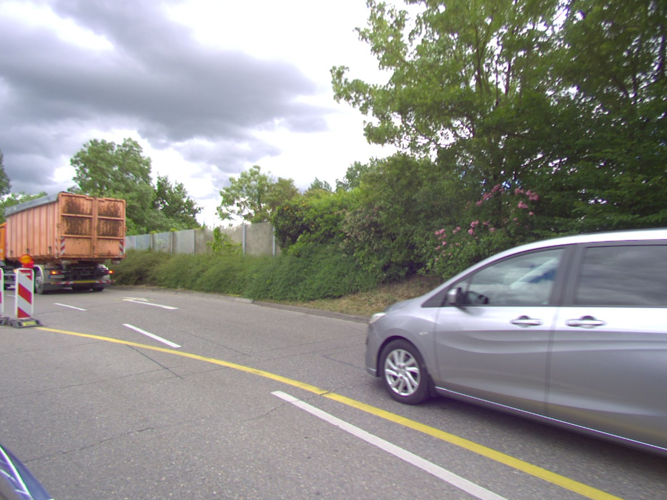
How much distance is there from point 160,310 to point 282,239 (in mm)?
4145

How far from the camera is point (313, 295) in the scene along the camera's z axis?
38.0ft

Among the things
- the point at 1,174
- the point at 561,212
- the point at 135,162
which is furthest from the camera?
the point at 1,174

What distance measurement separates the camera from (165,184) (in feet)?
169

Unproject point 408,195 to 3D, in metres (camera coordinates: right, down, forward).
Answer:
(1.78, -1.27, 10.18)

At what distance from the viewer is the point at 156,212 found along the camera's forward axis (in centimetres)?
5097

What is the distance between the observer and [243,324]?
983 cm

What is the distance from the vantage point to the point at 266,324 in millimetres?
9822

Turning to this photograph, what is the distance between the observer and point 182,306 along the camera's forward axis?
13639 mm

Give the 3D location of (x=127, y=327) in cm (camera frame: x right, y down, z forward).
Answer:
(-454, 165, 970)

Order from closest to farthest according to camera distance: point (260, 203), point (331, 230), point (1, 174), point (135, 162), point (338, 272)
point (338, 272)
point (331, 230)
point (260, 203)
point (135, 162)
point (1, 174)

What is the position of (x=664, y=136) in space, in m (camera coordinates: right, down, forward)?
(5.51, -1.84, 6.93)

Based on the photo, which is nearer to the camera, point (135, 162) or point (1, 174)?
point (135, 162)

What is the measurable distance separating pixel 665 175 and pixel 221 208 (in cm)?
1533

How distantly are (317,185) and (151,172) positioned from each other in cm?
2010

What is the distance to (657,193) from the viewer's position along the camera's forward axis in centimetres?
700

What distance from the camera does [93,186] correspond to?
43.8m

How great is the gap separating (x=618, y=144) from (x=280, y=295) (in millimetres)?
8615

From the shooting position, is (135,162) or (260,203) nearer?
(260,203)

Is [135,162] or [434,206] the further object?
[135,162]

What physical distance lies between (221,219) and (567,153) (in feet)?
44.0

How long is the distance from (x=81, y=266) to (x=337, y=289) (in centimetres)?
1132

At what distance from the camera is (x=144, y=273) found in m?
19.9
